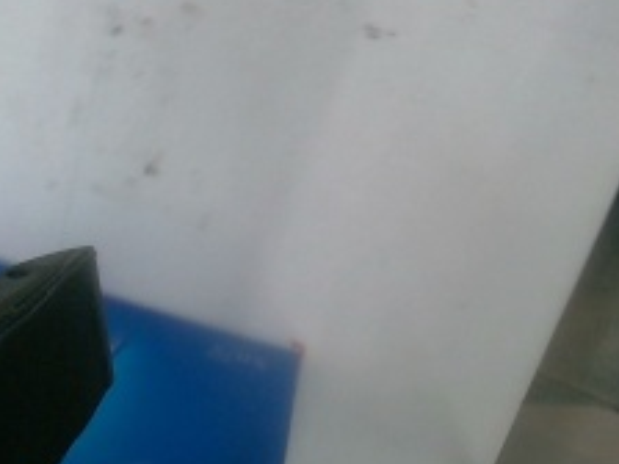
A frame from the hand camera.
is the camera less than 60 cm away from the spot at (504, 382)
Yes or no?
Yes.
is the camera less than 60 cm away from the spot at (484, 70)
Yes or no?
Yes.
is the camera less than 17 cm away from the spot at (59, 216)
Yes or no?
No.
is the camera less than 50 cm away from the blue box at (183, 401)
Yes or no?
Yes.
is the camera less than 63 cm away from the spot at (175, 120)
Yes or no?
Yes.
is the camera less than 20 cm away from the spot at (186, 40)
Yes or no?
No.
